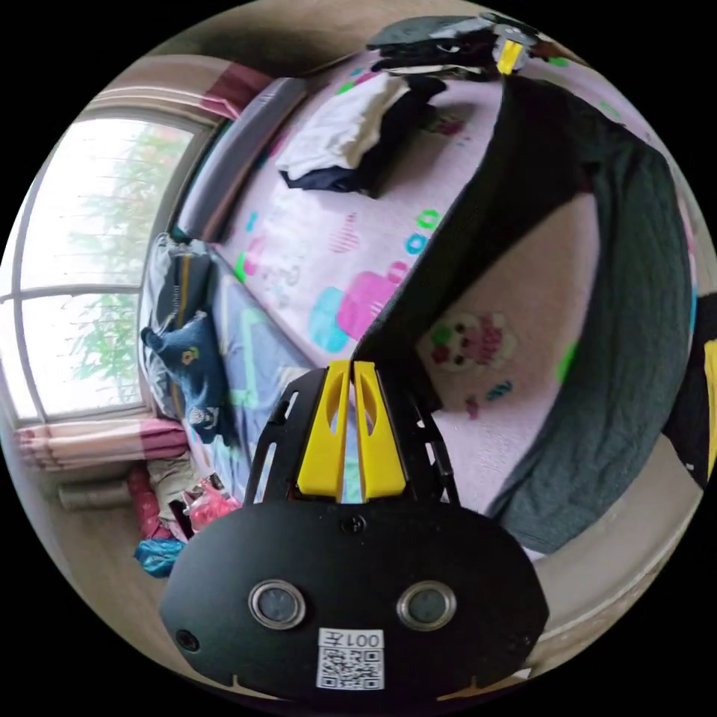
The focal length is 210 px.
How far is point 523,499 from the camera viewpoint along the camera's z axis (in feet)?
0.803

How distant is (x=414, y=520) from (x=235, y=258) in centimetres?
87.9

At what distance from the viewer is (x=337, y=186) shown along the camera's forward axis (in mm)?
297

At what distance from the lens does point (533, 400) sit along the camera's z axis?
247 mm

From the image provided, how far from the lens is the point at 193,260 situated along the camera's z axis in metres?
0.574

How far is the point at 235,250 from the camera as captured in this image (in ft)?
2.090

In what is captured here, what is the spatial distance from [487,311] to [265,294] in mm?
543

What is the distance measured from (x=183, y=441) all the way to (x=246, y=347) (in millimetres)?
1550

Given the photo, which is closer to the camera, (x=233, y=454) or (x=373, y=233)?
(x=373, y=233)

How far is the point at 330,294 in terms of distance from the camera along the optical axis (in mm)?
419

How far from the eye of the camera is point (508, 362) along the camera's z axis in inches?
10.45

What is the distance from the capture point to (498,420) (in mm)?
277

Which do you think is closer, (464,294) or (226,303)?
(464,294)

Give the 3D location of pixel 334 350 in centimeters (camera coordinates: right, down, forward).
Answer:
(-6.0, -2.8, 42.5)

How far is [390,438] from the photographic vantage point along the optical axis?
0.078 m

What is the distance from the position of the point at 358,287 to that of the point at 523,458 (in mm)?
412

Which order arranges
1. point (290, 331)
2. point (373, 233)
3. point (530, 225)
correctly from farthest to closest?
point (290, 331), point (373, 233), point (530, 225)

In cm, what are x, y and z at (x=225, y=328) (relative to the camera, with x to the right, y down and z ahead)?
(-45.2, -11.8, 59.5)

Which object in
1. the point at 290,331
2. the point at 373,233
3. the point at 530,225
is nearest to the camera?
the point at 530,225

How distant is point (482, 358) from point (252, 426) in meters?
0.604

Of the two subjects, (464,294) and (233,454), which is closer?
(464,294)

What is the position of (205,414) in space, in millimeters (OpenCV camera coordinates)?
(-522, 166, 565)

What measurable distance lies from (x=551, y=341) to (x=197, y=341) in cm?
89.2
